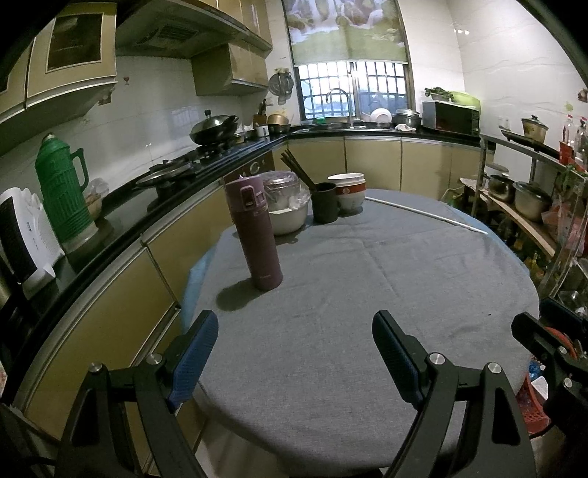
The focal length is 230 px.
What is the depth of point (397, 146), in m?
1.36
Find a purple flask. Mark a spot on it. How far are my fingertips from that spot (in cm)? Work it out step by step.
Where the fingertips would meet: at (293, 311), depth ≈ 13.1 cm
Purple flask: at (254, 232), depth ≈ 37.8 cm
Forward = object depth - fingertip depth = 37.8 - 13.1 = 24.7 cm
Right of the fingertips ≈ -6.6 cm
Down from the fingertips ≈ -6.9 cm
Distance = √(forward² + right² + down²) = √(24.7² + (-6.6)² + (-6.9)²) = 26.5 cm
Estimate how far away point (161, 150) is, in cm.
105.6
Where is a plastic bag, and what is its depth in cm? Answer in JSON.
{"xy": [287, 206], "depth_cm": 56.3}
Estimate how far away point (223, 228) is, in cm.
81.1
